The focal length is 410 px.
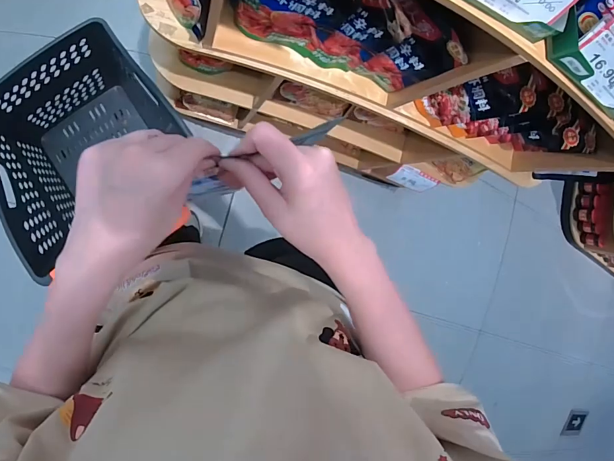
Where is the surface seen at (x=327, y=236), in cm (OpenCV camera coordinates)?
(1.5, 0.4, 28.6)

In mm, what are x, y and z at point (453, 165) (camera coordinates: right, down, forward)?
(421, -185, 1094)

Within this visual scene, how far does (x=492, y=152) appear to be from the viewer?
0.850 m

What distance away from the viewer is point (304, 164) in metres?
0.259

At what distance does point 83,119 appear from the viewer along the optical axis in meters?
1.112

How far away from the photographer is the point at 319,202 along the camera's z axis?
0.877ft

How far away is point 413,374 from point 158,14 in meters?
0.681

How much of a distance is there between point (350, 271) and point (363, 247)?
22 millimetres

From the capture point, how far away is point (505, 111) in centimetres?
66.4

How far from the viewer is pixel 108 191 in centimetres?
21.7

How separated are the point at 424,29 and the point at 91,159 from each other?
490 millimetres

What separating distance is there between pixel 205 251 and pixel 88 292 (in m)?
0.202

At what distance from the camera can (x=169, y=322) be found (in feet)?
1.212

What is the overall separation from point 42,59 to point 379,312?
2.885 ft

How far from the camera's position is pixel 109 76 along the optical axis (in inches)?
41.77

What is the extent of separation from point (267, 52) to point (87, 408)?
2.058 feet

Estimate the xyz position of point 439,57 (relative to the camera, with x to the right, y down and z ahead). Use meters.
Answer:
(0.205, -0.254, 0.541)

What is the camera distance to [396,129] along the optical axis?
3.491ft
